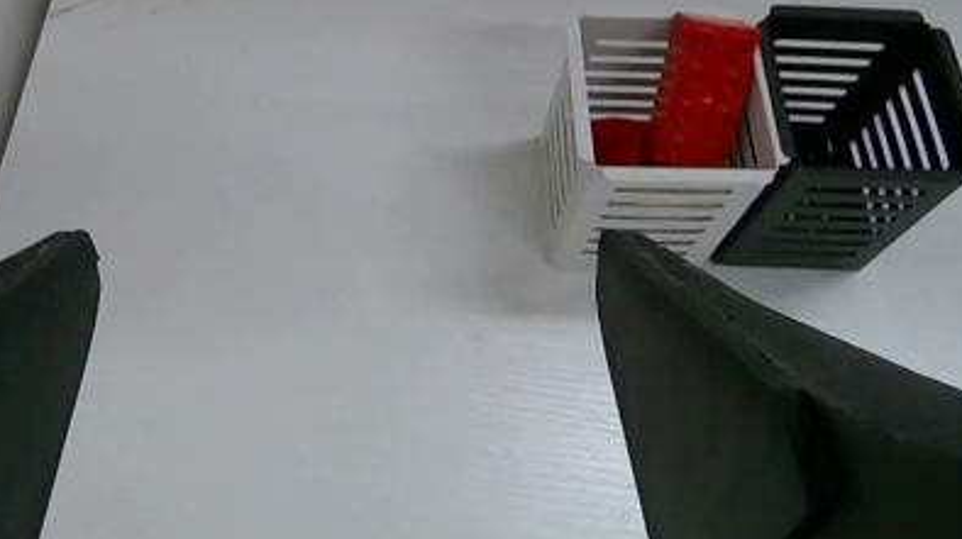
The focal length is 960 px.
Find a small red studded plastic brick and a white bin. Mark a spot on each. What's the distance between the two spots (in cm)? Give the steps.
Small red studded plastic brick: pixel (709, 64), depth ≈ 40.3 cm
White bin: pixel (682, 206), depth ≈ 40.7 cm
Gap in the image plane ≈ 6.1 cm
Depth gap = 40.7 − 40.3 = 0.4 cm
Distance = √(gap in the image plane² + depth gap²) = √(6.1² + 0.4²) = 6.1 cm
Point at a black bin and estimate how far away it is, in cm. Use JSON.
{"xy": [877, 125], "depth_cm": 46.0}
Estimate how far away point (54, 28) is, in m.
0.539
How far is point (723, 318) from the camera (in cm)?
10.1
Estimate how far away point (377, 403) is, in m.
0.437
